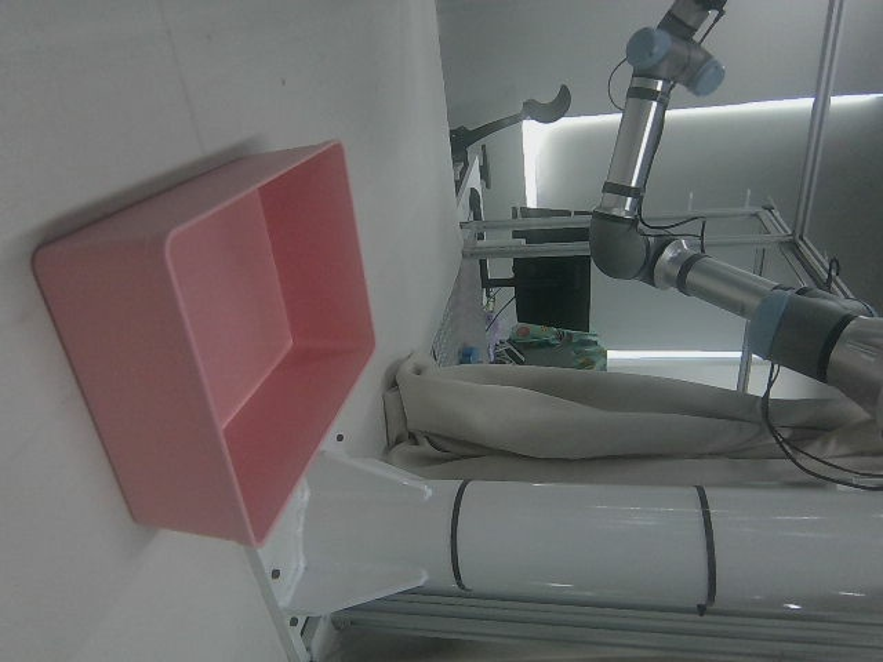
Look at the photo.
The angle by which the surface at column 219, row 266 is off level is 0°.
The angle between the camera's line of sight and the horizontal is 12°.
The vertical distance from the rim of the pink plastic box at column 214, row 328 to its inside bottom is 99 mm.
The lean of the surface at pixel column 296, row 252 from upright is 1°.
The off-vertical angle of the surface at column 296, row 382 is 1°.
